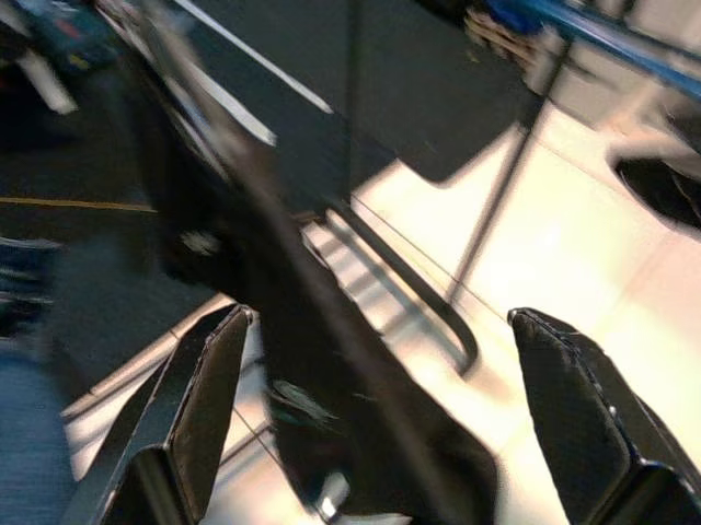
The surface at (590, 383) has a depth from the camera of 7.9 cm.
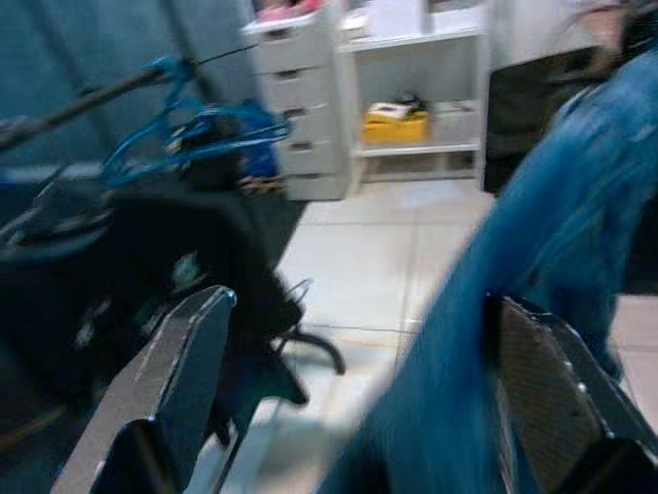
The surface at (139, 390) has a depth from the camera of 7.0 cm.
